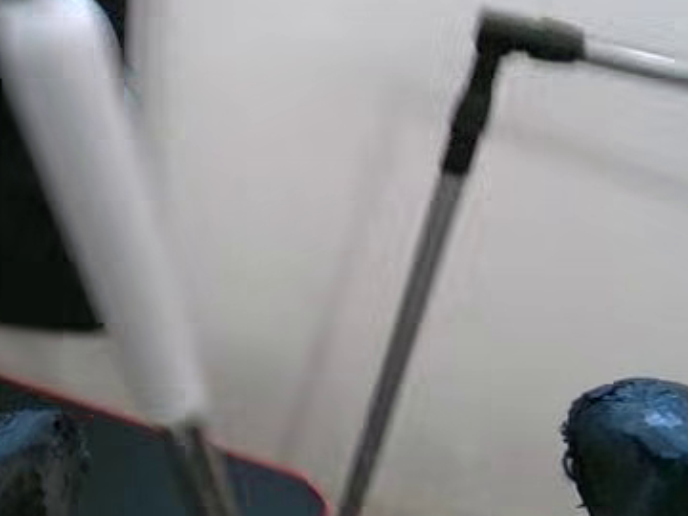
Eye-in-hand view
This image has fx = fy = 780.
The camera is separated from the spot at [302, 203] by 70 centimeters.
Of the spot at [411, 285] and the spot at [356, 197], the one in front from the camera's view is the spot at [411, 285].
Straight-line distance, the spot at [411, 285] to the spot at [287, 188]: 17 centimeters.
